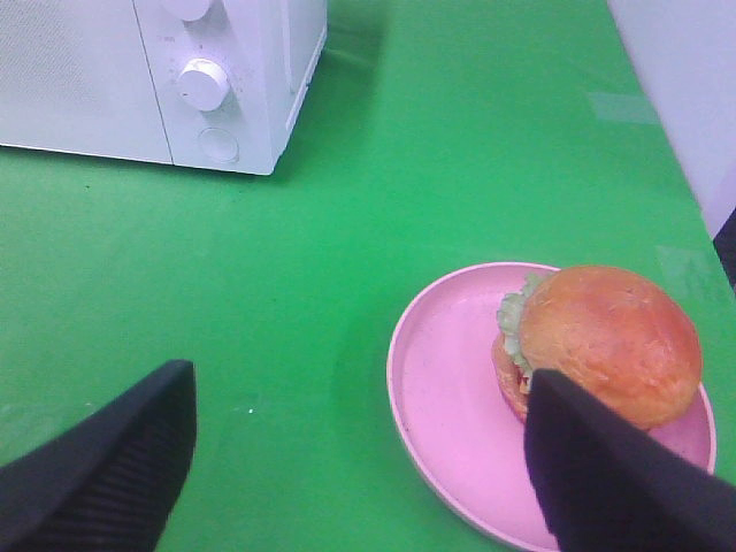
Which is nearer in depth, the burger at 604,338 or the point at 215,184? It's the burger at 604,338.
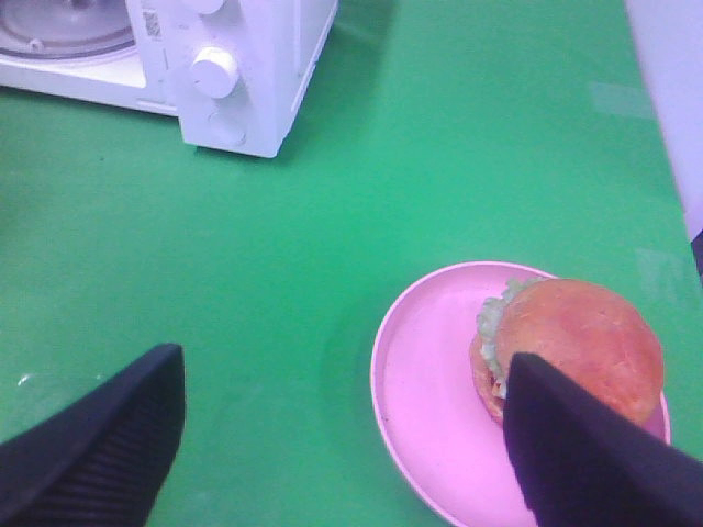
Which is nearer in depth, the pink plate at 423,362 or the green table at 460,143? It's the pink plate.
